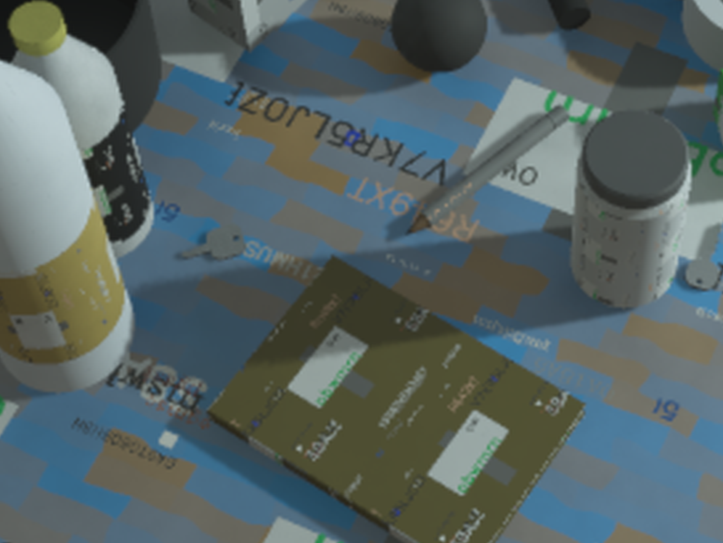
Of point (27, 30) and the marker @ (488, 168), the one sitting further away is the marker @ (488, 168).
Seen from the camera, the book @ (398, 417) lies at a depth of 120.0 centimeters.
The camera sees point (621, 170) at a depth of 113.3 centimeters.
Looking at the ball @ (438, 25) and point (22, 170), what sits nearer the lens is point (22, 170).
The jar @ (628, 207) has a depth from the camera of 113.4 centimeters.
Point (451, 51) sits 129.7 centimeters from the camera.
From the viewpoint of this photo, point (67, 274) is 112.6 centimeters away.
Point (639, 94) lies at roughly 132.4 centimeters from the camera.
